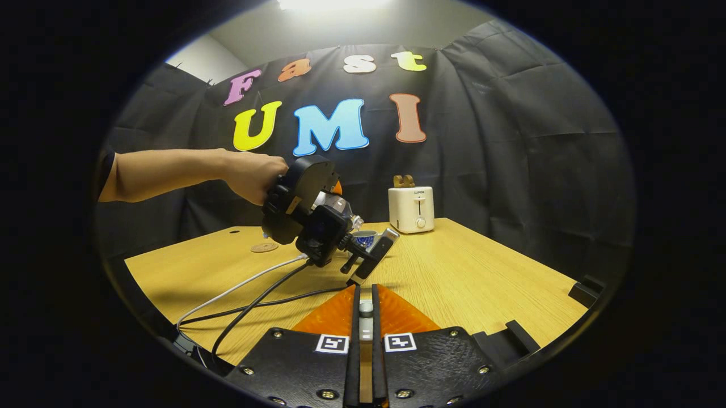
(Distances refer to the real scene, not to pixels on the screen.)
- measured distance pixel (451,317) to pixel (474,159): 765 mm
- camera range to pixel (474,159): 676 mm
- front-most of pixel (451,317), pixel (397,289): Pixel (451,317)
- range to pixel (227,112): 706 mm
- distance camera to pixel (509,229): 545 mm
- est. distance pixel (397,289) to pixel (381,226): 481 mm
